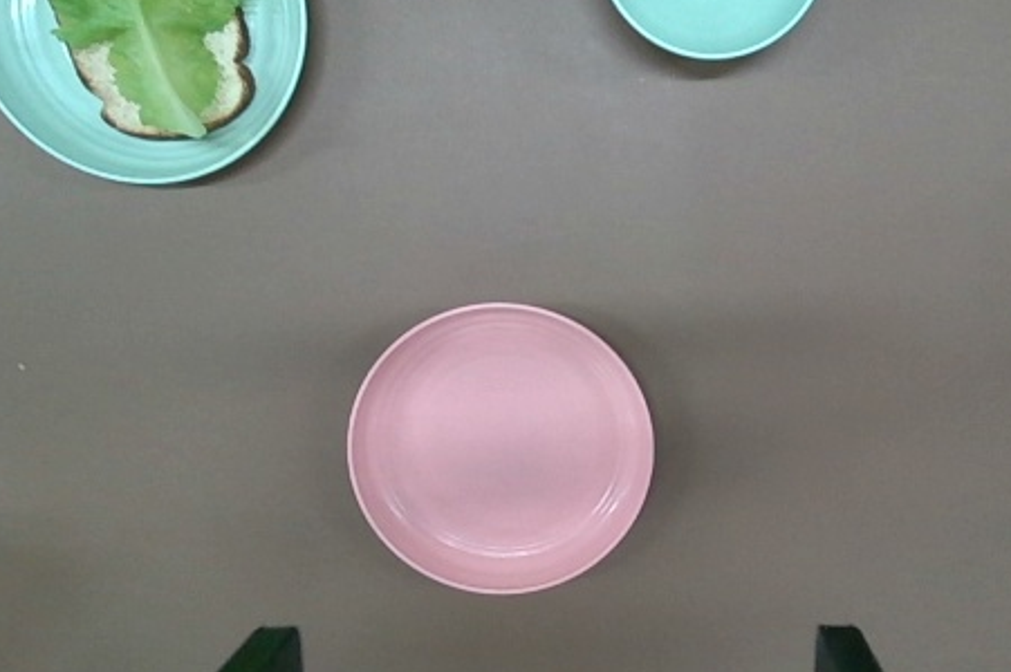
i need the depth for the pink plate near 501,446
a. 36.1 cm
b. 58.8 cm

b

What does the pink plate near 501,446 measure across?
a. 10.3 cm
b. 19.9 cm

b

